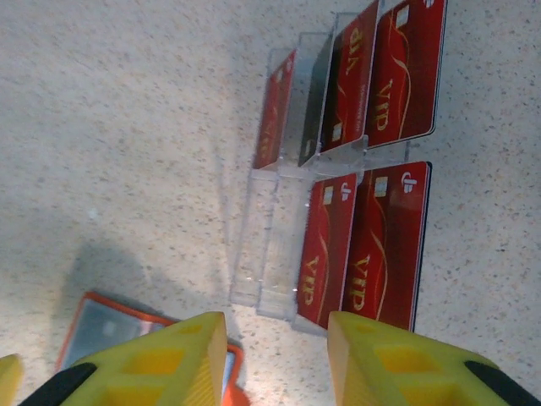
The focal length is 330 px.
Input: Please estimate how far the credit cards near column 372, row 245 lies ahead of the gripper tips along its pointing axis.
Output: 8.1 centimetres.
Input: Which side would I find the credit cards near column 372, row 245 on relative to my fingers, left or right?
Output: Right.
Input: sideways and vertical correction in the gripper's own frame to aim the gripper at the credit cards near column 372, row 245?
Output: 5.2 centimetres to the right; 2.4 centimetres down.
